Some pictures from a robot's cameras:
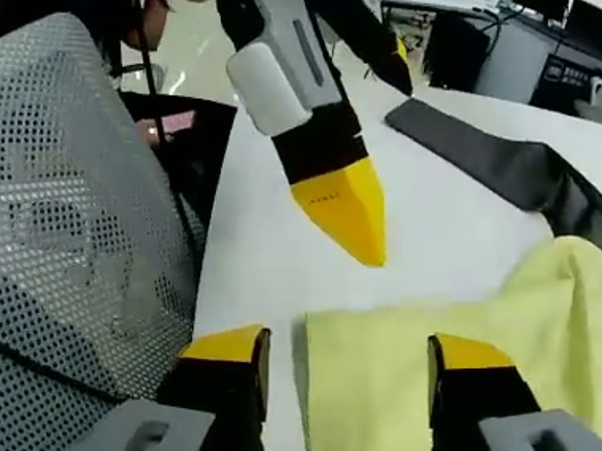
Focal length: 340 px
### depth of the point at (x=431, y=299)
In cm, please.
20.5

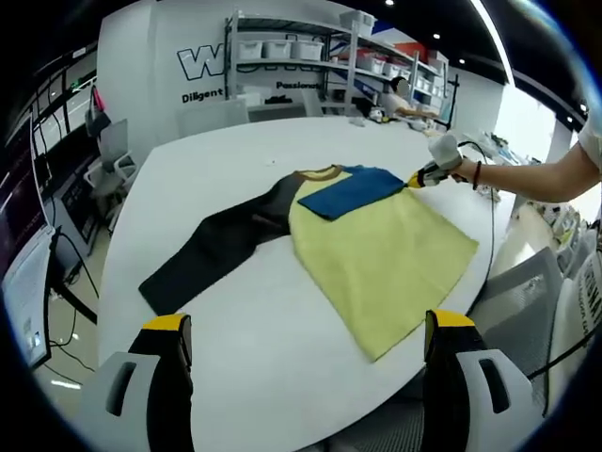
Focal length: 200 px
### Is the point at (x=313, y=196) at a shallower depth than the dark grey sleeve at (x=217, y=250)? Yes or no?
No

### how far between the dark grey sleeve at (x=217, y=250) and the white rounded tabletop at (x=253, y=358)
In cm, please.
18.1

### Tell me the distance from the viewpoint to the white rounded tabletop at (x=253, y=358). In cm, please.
18.8

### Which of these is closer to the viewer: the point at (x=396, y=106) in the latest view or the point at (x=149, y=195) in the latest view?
point at (x=149, y=195) in the latest view

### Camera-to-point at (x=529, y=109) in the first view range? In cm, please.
44.9

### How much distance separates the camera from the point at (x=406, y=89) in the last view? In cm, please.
198.2

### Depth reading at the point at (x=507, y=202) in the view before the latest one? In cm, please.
27.5

